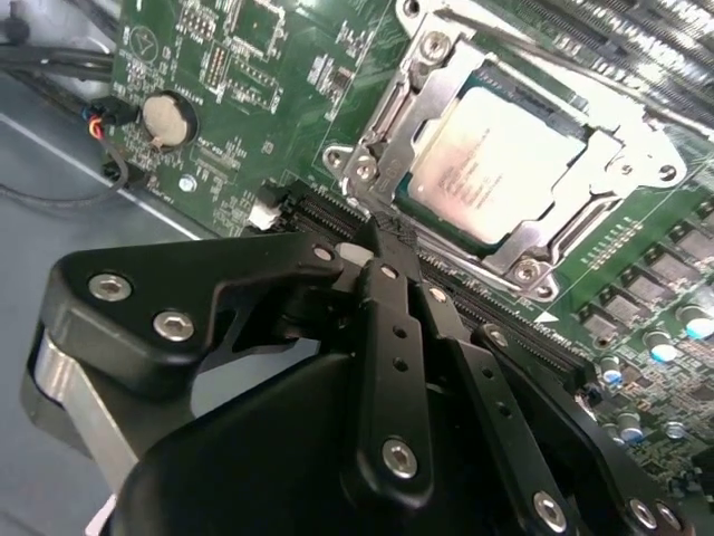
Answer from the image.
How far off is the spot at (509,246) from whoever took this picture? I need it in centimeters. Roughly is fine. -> Approximately 16 cm
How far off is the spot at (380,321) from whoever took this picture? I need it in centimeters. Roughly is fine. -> Approximately 9 cm
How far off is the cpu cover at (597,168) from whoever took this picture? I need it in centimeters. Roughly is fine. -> Approximately 14 cm
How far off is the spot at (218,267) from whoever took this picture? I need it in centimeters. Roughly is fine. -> Approximately 9 cm
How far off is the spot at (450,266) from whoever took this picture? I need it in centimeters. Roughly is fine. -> Approximately 18 cm
